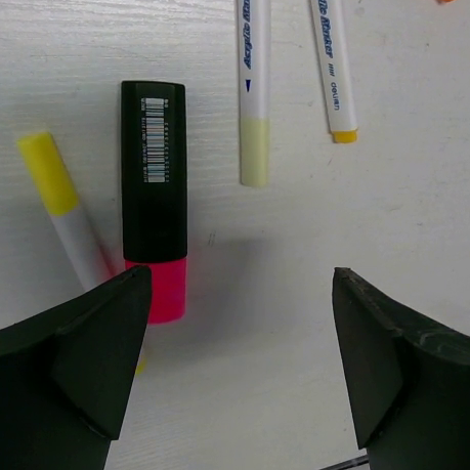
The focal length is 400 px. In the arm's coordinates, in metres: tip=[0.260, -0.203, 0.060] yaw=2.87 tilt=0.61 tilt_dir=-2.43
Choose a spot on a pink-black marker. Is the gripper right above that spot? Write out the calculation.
Pink-black marker: pixel (154, 128)
Where the gripper would land: (207, 229)
Gap right in the image ≈ -0.022 m
Gap up in the image ≈ 0.050 m
Image right, in the arm's axes = (cos(yaw), sin(yaw)) = (cos(2.87), sin(2.87)) = (-0.963, 0.268)
Image up, in the arm's axes = (-sin(yaw), cos(yaw)) = (-0.268, -0.963)
Move = gap right × image right + gap up × image up = -0.022 × (-0.963, 0.268) + 0.050 × (-0.268, -0.963) = (0.008, -0.054) m
Target = tip + move = (0.260, -0.203) + (0.008, -0.054) = (0.268, -0.257) m
Length of the move = √(0.008² + (-0.054)²) = 0.055 m
Lined up (within 0.02 m)? 0.055 ≥ 0.02, so no
